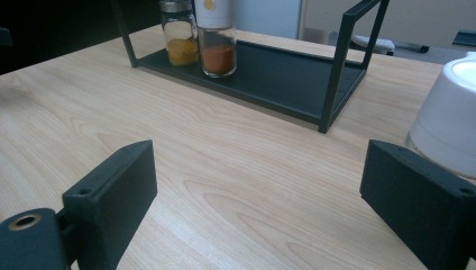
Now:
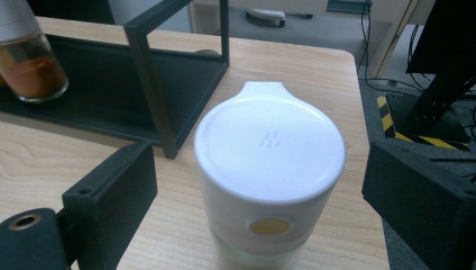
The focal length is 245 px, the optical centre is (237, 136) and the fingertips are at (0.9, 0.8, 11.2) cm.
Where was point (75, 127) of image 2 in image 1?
[241, 98]
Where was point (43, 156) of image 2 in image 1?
[221, 113]
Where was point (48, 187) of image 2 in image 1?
[229, 133]
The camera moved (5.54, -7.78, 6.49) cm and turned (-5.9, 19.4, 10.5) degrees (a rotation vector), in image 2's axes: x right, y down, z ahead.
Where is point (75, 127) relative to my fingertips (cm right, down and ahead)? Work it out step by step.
Match in image 1: (241, 98)
Lens distortion: small
Without the rotation = (241, 98) rotated by (5.9, -19.4, -10.5) degrees = (144, 76)
Shift in x = 144 − 75 = 69 px
Pixels from centre = 144 − 237 = -93 px
Depth = (focal length × move right − pixels from centre × move ahead) ÷ shift = (245 × 5.54 − (-93) × 6.49) ÷ 69 = (1357.3 − (-603.57)) ÷ 69 = 1960.87 ÷ 69 = 28.4 cm
Right of the camera = (x − centre x) × depth ÷ focal length = (75 − 237) × 28.4 ÷ 245 = -18.8 cm
Down from the camera = (y − centre y) × depth ÷ focal length = (127 − 136) × 28.4 ÷ 245 = -1.0 cm
Offset = (right, down, depth) − fingertips = (-18.8, -1.0, 28.4) − (0.9, 0.8, 11.2) = (-19.7, -1.8, 17.2) cm
Between the fingers? no
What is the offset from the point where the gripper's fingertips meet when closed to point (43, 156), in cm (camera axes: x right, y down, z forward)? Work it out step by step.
Match in image 1: (221, 113)
Lens distortion: small
Without the rotation = (221, 113) rotated by (5.9, -19.4, -10.5) degrees = (125, 96)
Shift in x = 125 − 43 = 82 px
Pixels from centre = 125 − 237 = -112 px
Depth = (focal length × move right − pixels from centre × move ahead) ÷ shift = (245 × 5.54 − (-112) × 6.49) ÷ 82 = (1357.3 − (-726.88)) ÷ 82 = 2084.18 ÷ 82 = 25.4 cm
Right of the camera ≈ -20.3 cm
Down from the camera ≈ 2.2 cm
Offset = (right, down, depth) − fingertips = (-20.3, 2.2, 25.4) − (0.9, 0.8, 11.2) = (-21.2, 1.4, 14.2) cm
Between the fingers? no
